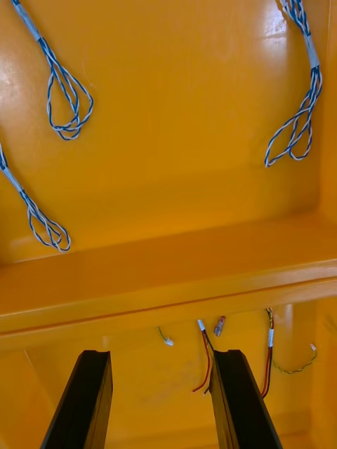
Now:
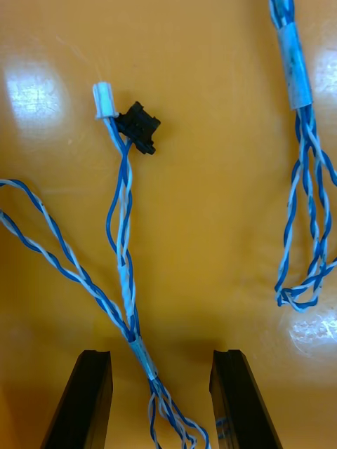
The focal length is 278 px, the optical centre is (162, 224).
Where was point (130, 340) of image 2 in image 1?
[1, 169]
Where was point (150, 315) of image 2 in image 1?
[12, 158]
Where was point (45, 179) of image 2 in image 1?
out of view
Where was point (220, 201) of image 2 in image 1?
[25, 91]
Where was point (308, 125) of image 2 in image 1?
[44, 47]
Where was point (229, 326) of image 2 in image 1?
[52, 159]
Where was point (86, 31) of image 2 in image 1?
out of view
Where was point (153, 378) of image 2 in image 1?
[18, 190]
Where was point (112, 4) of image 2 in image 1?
out of view
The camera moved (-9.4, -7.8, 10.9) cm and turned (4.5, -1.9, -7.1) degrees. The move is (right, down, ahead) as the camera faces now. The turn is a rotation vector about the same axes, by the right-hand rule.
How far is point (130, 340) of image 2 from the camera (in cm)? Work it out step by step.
In image 1: (1, 169)
Lens distortion: small
With the camera's turn undone = (1, 169) rotated by (-4.5, 1.9, 7.1) degrees = (22, 174)
Shift in y = 174 − 340 = -166 px
Pixels from centre = 174 − 224 = -50 px
Depth = (focal length × move down − pixels from centre × move ahead) ÷ shift = (278 × (-7.8) − (-50) × 10.9) ÷ (-166) = (-2168.4 − (-545)) ÷ (-166) = -1623.4 ÷ (-166) = 9.8 cm
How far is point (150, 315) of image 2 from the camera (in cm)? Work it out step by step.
In image 1: (12, 158)
Lens distortion: small
With the camera's turn undone = (12, 158) rotated by (-4.5, 1.9, 7.1) degrees = (34, 165)
Shift in y = 165 − 315 = -150 px
Pixels from centre = 165 − 224 = -59 px
Depth = (focal length × move down − pixels from centre × move ahead) ÷ shift = (278 × (-7.8) − (-59) × 10.9) ÷ (-150) = (-2168.4 − (-643.1)) ÷ (-150) = -1525.3 ÷ (-150) = 10.2 cm
